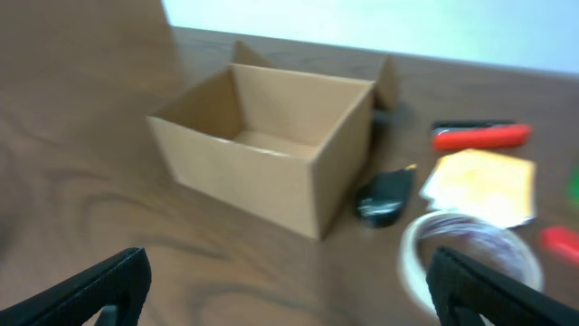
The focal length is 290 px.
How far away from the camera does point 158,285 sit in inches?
10.21

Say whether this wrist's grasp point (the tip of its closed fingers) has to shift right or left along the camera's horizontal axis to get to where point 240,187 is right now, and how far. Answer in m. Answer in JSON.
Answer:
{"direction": "left", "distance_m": 0.045}

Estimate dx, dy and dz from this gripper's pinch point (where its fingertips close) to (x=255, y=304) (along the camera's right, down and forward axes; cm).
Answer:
(-2.5, 8.1, 14.3)

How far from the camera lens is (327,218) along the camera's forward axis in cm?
28.2

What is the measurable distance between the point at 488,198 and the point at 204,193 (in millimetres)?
295

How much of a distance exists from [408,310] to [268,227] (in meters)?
0.14

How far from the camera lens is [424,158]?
34.8 cm

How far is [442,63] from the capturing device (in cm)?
53.6

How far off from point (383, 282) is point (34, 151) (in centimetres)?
53.4

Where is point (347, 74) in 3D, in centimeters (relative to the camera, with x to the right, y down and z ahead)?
(11.3, -16.1, 54.1)

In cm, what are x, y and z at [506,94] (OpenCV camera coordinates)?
(32.8, -10.0, 43.4)

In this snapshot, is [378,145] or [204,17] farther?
[204,17]

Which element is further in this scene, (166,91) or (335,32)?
(335,32)

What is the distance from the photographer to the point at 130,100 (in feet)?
1.84

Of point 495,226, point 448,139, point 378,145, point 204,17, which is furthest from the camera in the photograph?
point 204,17

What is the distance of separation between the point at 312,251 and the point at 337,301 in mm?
50

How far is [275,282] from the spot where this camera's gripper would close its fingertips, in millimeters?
170

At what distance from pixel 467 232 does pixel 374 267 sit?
9.0 cm

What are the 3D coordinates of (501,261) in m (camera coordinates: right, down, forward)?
(0.179, 0.083, 0.242)

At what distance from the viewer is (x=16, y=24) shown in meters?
0.75

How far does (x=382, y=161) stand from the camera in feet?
1.15

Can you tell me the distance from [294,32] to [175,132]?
0.54 metres

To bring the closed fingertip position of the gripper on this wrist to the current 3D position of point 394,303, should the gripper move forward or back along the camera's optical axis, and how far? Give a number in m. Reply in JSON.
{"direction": "forward", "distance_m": 0.131}

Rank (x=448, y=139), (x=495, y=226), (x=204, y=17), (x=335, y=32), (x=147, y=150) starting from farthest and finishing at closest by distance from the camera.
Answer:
(x=204, y=17) > (x=335, y=32) > (x=147, y=150) > (x=448, y=139) > (x=495, y=226)

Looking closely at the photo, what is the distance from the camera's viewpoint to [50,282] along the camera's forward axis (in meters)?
0.27

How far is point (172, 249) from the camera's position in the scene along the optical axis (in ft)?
0.94
